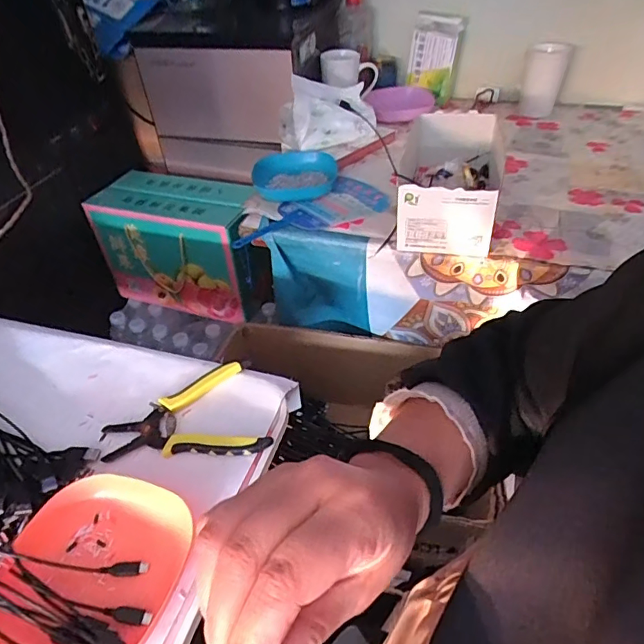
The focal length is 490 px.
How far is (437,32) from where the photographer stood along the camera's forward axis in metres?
0.925

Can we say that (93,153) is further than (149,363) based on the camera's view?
Yes

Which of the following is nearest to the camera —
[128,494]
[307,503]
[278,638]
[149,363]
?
[278,638]

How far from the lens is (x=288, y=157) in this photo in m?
0.808

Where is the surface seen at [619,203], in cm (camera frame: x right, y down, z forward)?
(43.0, -17.1, 70.4)

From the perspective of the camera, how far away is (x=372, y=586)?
21.3cm

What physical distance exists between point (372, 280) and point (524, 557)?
51.9cm

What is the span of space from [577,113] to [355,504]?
3.355 ft

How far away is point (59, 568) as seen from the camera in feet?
1.254

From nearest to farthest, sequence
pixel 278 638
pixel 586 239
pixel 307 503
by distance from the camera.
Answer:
pixel 278 638 < pixel 307 503 < pixel 586 239

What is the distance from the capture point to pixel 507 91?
1.020 m

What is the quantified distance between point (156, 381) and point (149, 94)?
0.662 meters

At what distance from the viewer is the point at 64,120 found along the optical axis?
873mm

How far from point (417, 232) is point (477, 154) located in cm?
25.0

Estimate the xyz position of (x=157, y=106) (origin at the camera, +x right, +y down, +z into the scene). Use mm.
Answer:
(-322, -421, 954)

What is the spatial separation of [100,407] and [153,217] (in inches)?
18.59

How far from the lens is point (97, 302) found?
1.032m

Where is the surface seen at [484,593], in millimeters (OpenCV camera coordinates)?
(78, 130, 233)

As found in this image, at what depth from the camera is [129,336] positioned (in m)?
1.075

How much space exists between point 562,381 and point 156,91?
917 millimetres

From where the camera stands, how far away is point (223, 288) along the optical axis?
38.22 inches

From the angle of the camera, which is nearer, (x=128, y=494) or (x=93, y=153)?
(x=128, y=494)

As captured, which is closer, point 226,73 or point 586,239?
point 586,239
